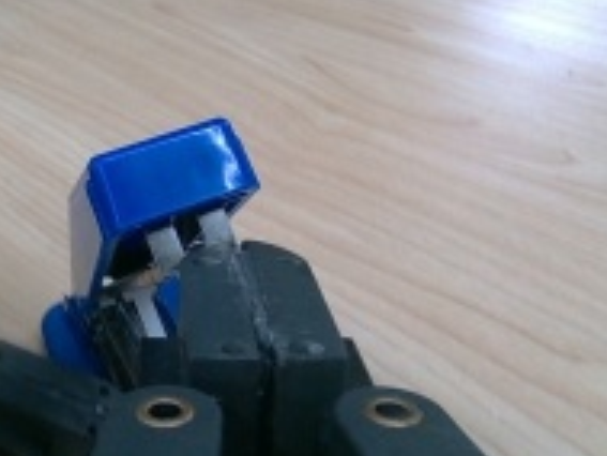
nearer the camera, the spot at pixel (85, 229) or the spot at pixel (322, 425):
spot at pixel (322, 425)
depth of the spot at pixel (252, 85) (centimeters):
34.7
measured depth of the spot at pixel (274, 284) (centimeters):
9.3
